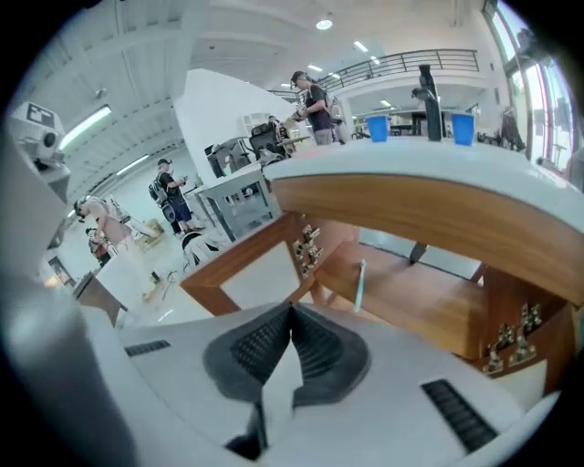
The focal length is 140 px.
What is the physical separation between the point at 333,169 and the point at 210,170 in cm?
294.5

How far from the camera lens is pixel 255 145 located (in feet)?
7.203

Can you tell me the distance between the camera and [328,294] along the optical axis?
0.635 meters

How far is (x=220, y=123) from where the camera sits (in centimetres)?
232.6

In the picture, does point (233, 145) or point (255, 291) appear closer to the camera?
point (255, 291)

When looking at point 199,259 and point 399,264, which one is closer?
point 399,264

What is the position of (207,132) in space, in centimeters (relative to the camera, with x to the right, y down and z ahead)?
(-174.6, -204.1, 214.1)

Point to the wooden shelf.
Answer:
[429,314]

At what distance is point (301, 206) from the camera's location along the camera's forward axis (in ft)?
0.814

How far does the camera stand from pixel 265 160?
208.1 centimetres

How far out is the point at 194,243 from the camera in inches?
46.43

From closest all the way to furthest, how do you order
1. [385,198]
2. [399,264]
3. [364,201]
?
1. [385,198]
2. [364,201]
3. [399,264]

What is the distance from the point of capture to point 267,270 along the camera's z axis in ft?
0.986

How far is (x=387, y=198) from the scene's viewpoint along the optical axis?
5.15 inches

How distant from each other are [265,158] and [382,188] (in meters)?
2.364

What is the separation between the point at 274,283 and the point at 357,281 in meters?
0.252

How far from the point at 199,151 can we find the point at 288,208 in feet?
9.583

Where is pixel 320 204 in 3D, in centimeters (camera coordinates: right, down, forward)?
(4.2, -4.5, 21.1)

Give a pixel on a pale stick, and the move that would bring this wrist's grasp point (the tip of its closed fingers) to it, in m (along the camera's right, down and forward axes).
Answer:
(360,285), offset (0.203, 0.098, 0.259)
